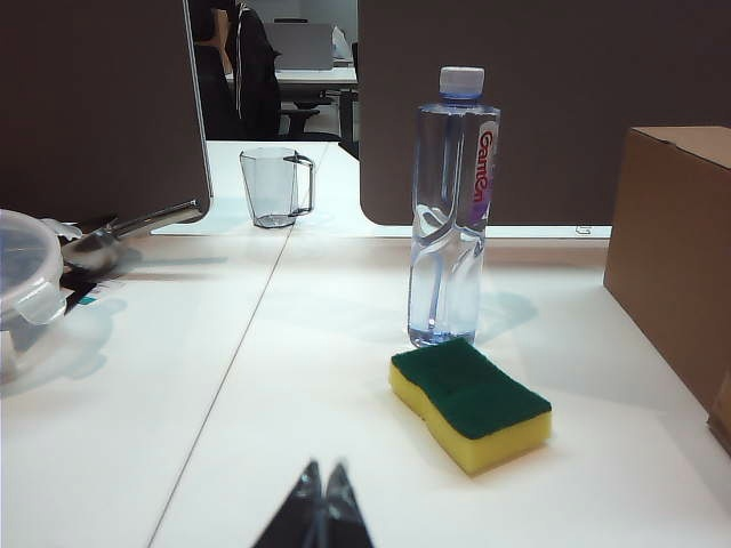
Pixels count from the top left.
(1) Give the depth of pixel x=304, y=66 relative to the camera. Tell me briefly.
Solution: About 158.2 in.
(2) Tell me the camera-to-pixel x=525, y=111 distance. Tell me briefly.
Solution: That's 25.3 in.
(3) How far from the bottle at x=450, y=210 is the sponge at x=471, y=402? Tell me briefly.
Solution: My estimate is 5.8 in.
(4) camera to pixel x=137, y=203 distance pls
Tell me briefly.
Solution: I'd say 27.3 in.
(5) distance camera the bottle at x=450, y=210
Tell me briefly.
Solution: 15.9 in from the camera.
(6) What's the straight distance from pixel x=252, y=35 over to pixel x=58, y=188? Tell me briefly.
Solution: My estimate is 96.3 in.
